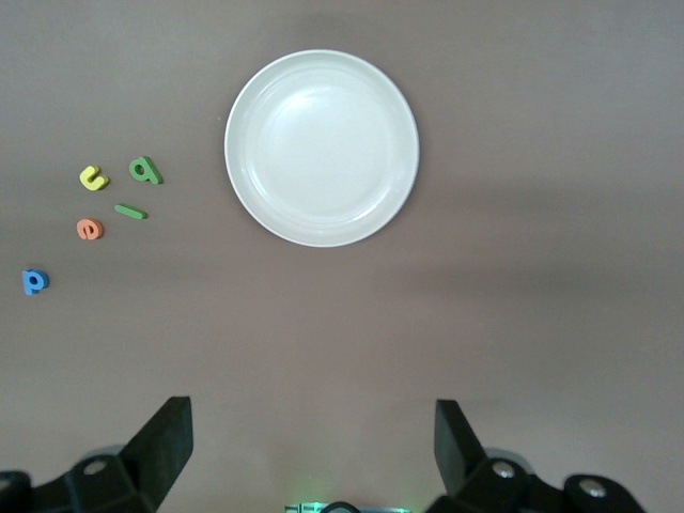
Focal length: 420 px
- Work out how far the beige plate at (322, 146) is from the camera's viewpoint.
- 17.5 inches
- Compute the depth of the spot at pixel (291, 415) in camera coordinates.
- 22.6 inches
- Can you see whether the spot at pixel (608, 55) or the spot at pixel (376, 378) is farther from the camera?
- the spot at pixel (376, 378)
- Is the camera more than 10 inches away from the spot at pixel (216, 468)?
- yes
